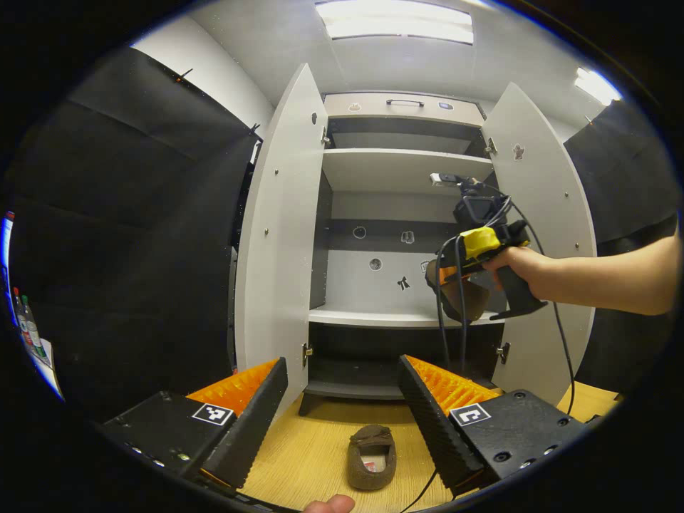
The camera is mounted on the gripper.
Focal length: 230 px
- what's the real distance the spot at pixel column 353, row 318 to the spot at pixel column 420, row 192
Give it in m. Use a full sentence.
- A straight line from the spot at pixel column 353, row 318 to the spot at pixel column 420, row 192 would be 0.588 m long.
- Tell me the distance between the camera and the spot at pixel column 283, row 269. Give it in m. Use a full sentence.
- In camera coordinates, the spot at pixel column 283, row 269 has a depth of 0.361 m.
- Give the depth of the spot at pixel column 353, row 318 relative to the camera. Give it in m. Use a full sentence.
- In this image, the depth of the spot at pixel column 353, row 318 is roughly 0.486 m.
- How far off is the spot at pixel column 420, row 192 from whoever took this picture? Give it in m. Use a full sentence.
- The camera sees the spot at pixel column 420, row 192 at a depth of 0.787 m.
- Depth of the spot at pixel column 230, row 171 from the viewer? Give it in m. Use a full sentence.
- The z-distance from the camera to the spot at pixel column 230, row 171 is 1.050 m.
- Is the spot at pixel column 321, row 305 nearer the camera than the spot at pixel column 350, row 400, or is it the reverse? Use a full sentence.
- Comparing how far the spot at pixel column 321, row 305 and the spot at pixel column 350, row 400 are from the camera, the nearer is the spot at pixel column 350, row 400.
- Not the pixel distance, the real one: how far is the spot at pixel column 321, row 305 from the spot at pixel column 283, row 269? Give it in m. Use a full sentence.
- Going straight from the spot at pixel column 321, row 305 to the spot at pixel column 283, row 269 covers 0.423 m.
